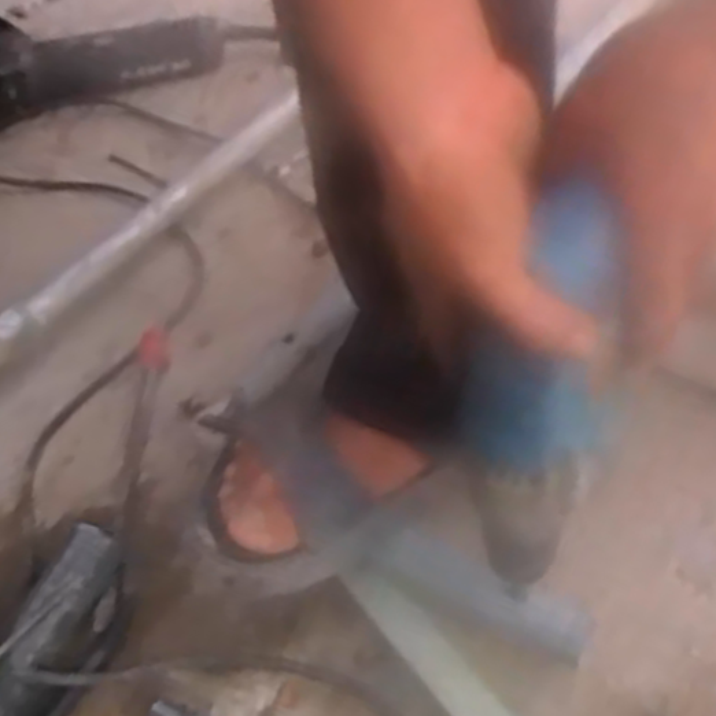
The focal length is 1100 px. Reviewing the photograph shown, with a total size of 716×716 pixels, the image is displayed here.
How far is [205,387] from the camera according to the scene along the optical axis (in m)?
0.852

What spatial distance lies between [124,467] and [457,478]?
0.904 ft

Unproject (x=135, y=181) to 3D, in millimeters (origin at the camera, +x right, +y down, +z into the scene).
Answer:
(-210, -166, 1053)

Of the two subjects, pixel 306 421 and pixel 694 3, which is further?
pixel 306 421

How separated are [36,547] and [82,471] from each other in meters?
0.074

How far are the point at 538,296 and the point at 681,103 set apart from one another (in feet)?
0.310

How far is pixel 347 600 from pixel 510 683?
4.59 inches

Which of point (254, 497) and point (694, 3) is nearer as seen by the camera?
point (694, 3)

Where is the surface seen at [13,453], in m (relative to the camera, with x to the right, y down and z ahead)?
(-0.261, 0.072, 0.841)

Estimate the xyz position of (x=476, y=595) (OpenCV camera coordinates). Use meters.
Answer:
(0.069, 0.138, 0.632)

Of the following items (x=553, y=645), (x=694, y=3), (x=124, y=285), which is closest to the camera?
(x=694, y=3)

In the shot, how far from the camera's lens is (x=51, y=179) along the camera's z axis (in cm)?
108.2

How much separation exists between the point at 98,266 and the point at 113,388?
0.125m

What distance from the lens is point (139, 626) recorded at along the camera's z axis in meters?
0.708

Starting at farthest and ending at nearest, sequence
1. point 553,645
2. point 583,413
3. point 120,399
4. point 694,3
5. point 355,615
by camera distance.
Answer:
1. point 120,399
2. point 355,615
3. point 553,645
4. point 583,413
5. point 694,3

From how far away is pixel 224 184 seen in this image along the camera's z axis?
1.017 meters

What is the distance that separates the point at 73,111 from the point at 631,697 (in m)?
0.832

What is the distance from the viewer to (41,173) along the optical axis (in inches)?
42.90

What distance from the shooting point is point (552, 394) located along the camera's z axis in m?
0.466

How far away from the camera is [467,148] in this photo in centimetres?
41.3

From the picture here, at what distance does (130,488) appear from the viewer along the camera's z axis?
0.787 metres

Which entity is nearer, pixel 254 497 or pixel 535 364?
pixel 535 364

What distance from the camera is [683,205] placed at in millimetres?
430
